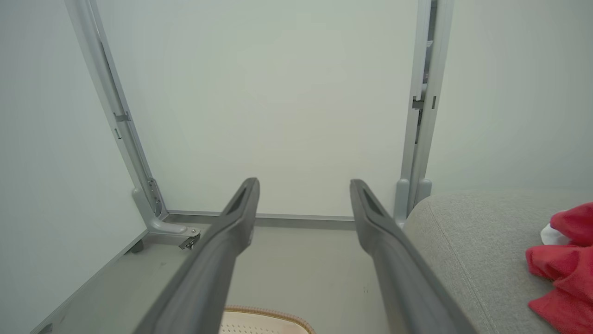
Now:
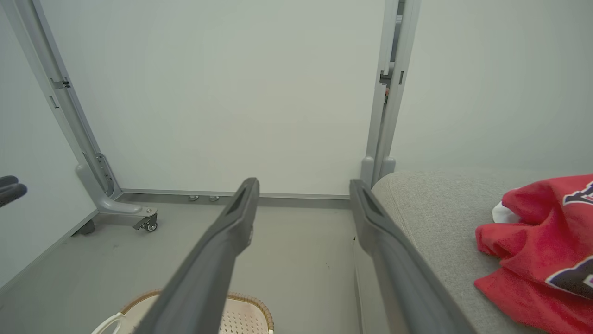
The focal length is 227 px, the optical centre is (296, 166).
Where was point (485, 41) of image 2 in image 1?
[518, 63]
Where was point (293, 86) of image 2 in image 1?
[328, 113]
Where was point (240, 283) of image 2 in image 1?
[280, 304]
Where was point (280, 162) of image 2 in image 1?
[314, 185]
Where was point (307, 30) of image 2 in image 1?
[341, 63]
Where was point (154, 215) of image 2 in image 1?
[198, 235]
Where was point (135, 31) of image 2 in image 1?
[188, 72]
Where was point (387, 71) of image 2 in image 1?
[420, 96]
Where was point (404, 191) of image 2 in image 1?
[447, 214]
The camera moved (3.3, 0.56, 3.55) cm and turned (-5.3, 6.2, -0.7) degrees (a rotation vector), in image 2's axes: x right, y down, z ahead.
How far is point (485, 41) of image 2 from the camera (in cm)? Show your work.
In image 1: (518, 63)
Lens distortion: too large to triangulate
Estimated depth ≈ 54.6 cm
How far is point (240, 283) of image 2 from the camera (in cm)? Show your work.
In image 1: (280, 304)
Lens distortion: small
Without the rotation = (280, 304) rotated by (5.3, -6.2, 0.7) degrees = (255, 278)
Parallax in x = 255 − 240 = 15 px
Pixels from centre = 255 − 296 = -41 px
Depth = (focal length × move right − pixels from centre × move ahead) ÷ parallax = (227 × 3.3 − (-41) × 3.55) ÷ 15 = (749.1 − (-145.55)) ÷ 15 = 894.65 ÷ 15 = 59.6 cm
